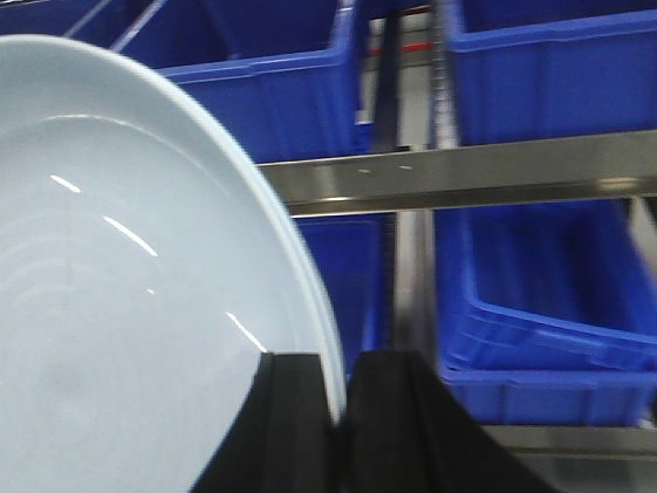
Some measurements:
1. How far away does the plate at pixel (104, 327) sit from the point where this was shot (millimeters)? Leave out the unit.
167
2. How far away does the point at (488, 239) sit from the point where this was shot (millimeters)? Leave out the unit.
1366
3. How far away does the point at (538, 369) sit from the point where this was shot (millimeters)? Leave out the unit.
1019
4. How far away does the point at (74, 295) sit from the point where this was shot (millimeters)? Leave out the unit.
171
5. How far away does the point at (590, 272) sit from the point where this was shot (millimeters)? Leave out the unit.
1112
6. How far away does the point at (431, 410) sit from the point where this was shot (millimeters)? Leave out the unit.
92
